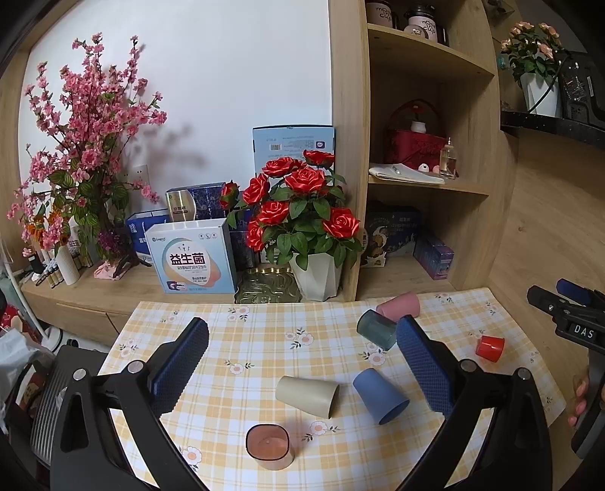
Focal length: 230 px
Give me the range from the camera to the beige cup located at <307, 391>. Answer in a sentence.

The z-distance from the camera to the beige cup located at <307, 391> is 343 mm.

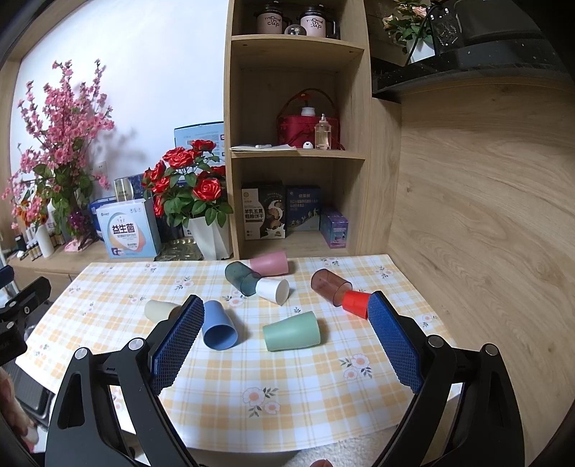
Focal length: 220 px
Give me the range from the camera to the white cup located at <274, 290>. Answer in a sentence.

The z-distance from the camera to the white cup located at <274, 290> is 514 mm.

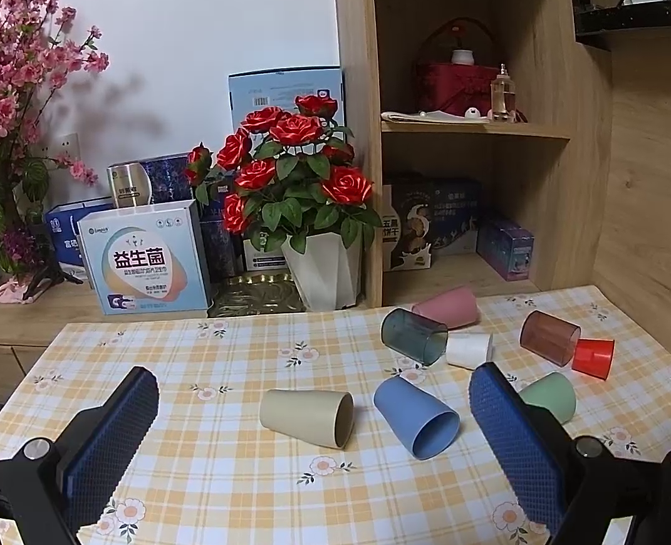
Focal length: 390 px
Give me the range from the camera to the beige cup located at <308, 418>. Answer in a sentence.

The z-distance from the camera to the beige cup located at <308, 418> is 423 mm.

